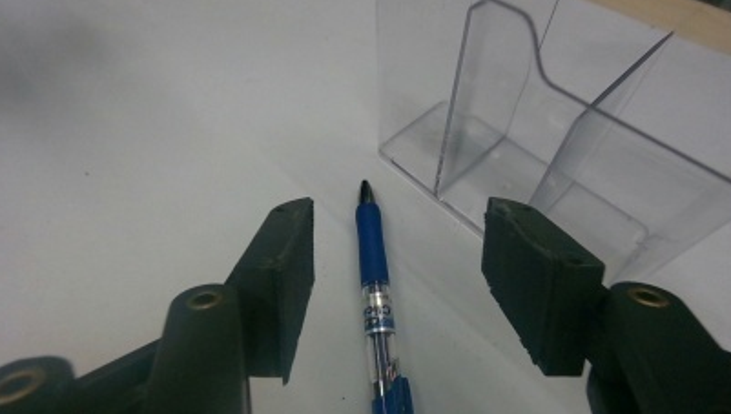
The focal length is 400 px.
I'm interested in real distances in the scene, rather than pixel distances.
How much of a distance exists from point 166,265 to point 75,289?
3.9 cm

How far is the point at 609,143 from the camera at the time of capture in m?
0.108

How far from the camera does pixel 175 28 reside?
280 millimetres

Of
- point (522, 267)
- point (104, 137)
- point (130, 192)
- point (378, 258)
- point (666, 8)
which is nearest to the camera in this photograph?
point (522, 267)

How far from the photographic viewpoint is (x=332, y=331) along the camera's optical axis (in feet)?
0.522

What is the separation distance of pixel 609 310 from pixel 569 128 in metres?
0.060

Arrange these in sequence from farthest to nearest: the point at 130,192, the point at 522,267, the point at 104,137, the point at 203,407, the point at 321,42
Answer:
the point at 321,42 > the point at 104,137 > the point at 130,192 > the point at 522,267 > the point at 203,407

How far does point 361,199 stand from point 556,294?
12.1 centimetres

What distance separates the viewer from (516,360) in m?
0.151

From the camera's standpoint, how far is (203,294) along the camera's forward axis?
0.224 feet

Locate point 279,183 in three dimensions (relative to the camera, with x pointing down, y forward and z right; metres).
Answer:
(-0.012, 0.201, -0.043)

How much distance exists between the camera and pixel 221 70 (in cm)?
25.2

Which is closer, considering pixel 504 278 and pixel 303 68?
pixel 504 278

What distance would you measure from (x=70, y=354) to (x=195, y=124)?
12.9 centimetres

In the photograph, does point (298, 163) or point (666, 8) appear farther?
point (666, 8)

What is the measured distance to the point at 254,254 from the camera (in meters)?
0.075

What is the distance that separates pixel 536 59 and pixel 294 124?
14.6 cm

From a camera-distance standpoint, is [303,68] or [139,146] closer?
[139,146]

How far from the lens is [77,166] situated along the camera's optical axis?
210 mm

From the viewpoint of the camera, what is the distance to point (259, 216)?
190 millimetres

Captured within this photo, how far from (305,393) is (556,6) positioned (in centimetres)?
29.9

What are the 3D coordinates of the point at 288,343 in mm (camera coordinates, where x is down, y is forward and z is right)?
(26, 76, -15)

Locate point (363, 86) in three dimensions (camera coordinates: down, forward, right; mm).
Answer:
(-73, 240, -1)
